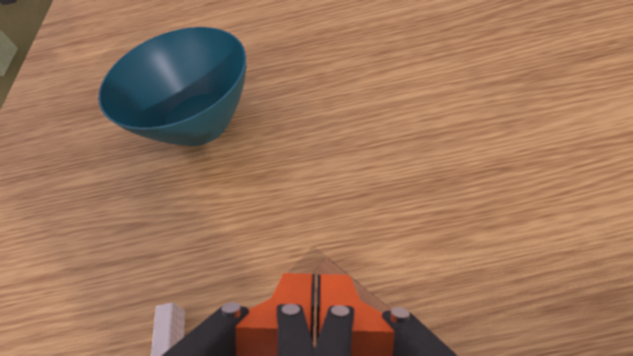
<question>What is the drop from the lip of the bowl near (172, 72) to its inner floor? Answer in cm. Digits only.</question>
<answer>4.7</answer>
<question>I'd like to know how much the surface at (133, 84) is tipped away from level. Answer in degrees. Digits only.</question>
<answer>63</answer>
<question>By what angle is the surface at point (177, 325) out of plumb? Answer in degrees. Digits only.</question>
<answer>0</answer>
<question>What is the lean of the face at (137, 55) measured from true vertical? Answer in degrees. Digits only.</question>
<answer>17</answer>
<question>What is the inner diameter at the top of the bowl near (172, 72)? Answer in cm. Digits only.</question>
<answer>10.7</answer>
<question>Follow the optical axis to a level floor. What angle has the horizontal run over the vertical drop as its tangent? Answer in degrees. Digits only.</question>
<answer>36</answer>
